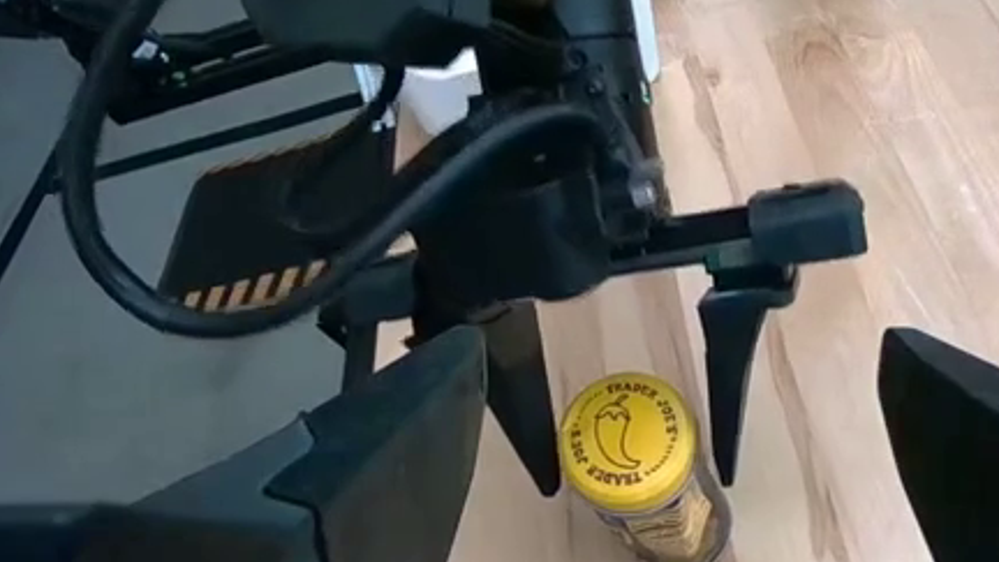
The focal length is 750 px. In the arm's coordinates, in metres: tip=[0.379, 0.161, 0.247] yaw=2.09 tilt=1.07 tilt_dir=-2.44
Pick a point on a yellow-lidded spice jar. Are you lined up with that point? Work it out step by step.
Yellow-lidded spice jar: at (637, 468)
Where the gripper would land if lowered straight down: below the picture
Gap right in the picture ≈ -0.050 m
Gap up in the picture ≈ 0.040 m
Picture right, in the arm's axes = (cos(yaw), sin(yaw)) = (cos(2.09), sin(2.09)) = (-0.496, 0.868)
Picture up, in the arm's axes = (-sin(yaw), cos(yaw)) = (-0.868, -0.496)
Move = gap right × picture right + gap up × picture up = -0.050 × (-0.496, 0.868) + 0.040 × (-0.868, -0.496) = (-0.010, -0.063) m
Target = tip + move = (0.379, 0.161) + (-0.010, -0.063) = (0.369, 0.098) m
Length of the move = √((-0.010)² + (-0.063)²) = 0.064 m
Lined up (within 0.02 m)? 0.064 ≥ 0.02, so no
